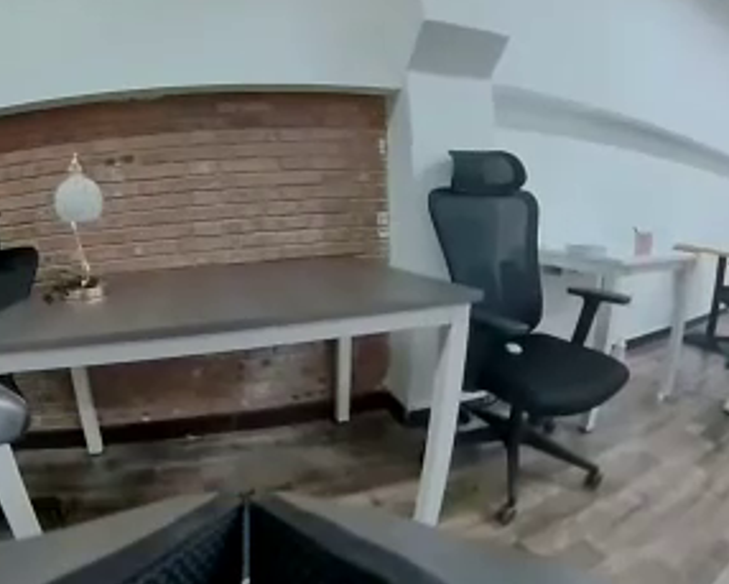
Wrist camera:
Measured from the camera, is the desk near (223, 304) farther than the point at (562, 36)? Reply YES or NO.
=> NO
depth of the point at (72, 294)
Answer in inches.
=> 32.4
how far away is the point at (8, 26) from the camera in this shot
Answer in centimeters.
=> 77.5
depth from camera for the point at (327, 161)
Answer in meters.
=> 1.492
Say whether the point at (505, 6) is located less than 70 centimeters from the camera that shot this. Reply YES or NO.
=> NO
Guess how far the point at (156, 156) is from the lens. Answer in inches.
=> 47.7
